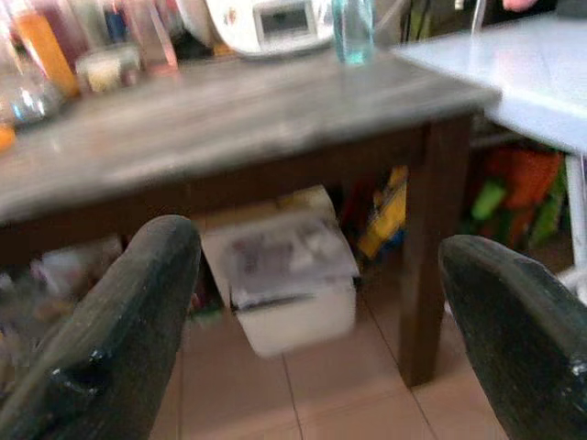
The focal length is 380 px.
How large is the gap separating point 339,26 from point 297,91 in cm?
21.1

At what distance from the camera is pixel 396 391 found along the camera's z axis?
87.3cm

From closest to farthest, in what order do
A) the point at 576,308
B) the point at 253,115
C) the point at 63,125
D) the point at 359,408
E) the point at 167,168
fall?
the point at 576,308, the point at 167,168, the point at 253,115, the point at 63,125, the point at 359,408

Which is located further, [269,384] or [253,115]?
[269,384]

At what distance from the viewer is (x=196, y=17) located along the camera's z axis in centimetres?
83.1

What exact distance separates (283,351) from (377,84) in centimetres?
76.1

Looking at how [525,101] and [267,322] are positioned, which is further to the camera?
[267,322]

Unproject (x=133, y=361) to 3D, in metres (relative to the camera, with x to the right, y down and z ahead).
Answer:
(-0.027, 0.025, 0.063)

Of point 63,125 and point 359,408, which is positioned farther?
point 359,408

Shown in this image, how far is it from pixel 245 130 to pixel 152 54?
567mm

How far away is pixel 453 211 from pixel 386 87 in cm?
22.3

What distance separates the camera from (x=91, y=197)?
391mm

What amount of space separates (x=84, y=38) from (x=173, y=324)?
1029 millimetres

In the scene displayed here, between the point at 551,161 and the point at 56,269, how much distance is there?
4.189ft

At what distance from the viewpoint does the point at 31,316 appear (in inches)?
36.90

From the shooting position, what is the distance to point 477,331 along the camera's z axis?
0.271 ft

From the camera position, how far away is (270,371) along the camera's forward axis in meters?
0.966

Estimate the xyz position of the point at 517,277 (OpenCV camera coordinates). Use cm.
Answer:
(4.5, 1.2, 7.4)

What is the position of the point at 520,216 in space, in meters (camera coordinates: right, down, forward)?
(0.611, -0.003, 0.991)

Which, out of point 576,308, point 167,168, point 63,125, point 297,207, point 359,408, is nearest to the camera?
point 576,308

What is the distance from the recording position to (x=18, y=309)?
0.939 m

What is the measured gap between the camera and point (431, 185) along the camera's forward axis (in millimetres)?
525

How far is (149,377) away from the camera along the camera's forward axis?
0.069 m
